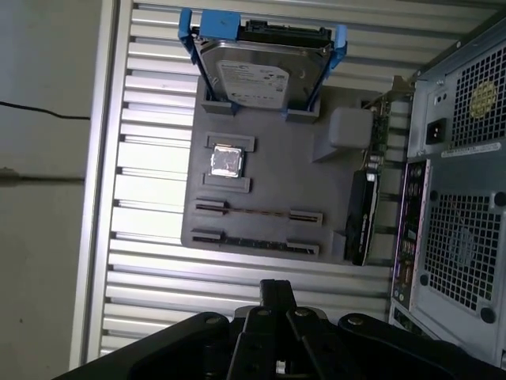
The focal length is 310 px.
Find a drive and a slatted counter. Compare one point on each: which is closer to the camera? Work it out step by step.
Drive: pixel (257, 75), depth ≈ 26.5 cm
Slatted counter: pixel (151, 199), depth ≈ 37.3 cm
Comparison: 26.5 < 37.3
Answer: drive
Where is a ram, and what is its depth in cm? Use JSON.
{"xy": [257, 210], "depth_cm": 36.4}
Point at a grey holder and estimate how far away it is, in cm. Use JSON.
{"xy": [269, 169], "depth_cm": 36.4}
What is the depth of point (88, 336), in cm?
37.9
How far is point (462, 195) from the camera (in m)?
0.258
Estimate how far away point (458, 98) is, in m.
0.298
